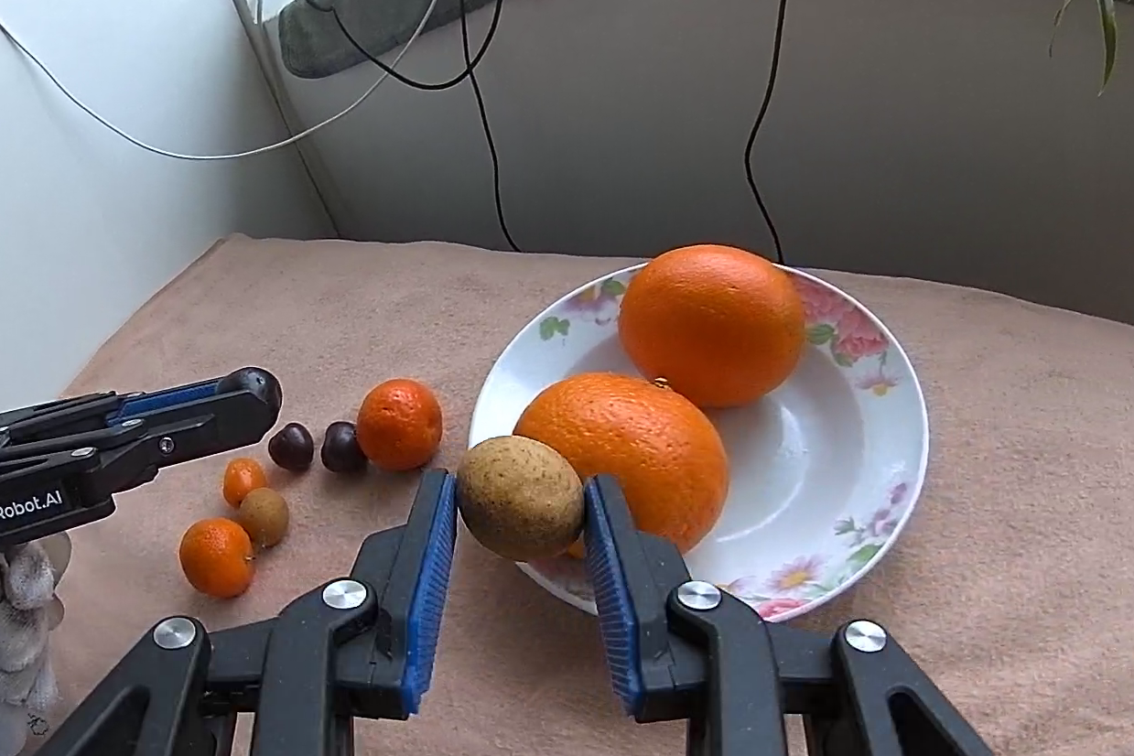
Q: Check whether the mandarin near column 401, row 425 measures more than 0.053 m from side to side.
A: no
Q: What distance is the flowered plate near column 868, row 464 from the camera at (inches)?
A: 6.9 in
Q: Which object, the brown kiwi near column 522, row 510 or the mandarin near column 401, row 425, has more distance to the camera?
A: the mandarin
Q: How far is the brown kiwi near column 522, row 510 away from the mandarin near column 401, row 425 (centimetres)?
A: 13.5 cm
